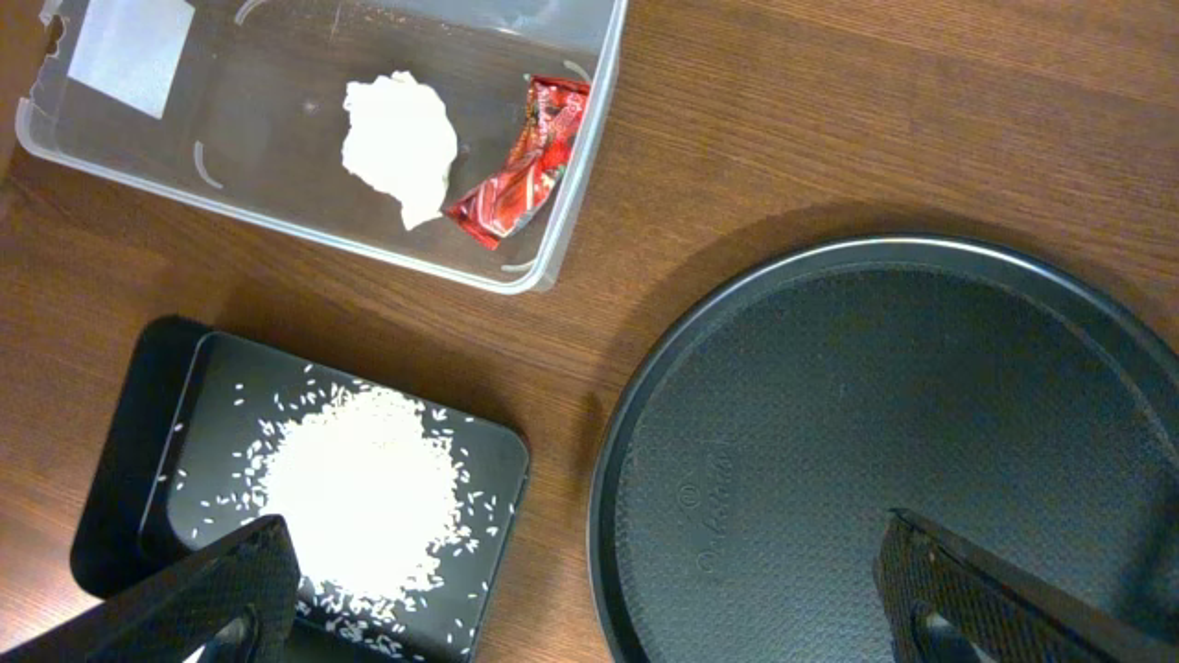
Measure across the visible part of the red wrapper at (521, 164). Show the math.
Real size ≈ 11.7 cm
Endpoints: (474, 237), (576, 81)
Apparent size = sqrt((576 - 474)^2 + (237 - 81)^2) = 186 px
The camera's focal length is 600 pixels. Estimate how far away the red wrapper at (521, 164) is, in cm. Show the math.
Distance = focal length * real size / apparent size = 600 * 11.7 / 186 = 37.7 cm
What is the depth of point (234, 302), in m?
0.43
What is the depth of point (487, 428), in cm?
39.1
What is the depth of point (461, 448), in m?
0.39
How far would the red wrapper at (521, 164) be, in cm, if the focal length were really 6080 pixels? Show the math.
Distance = focal length * real size / apparent size = 6080 * 11.7 / 186 = 382.5 cm
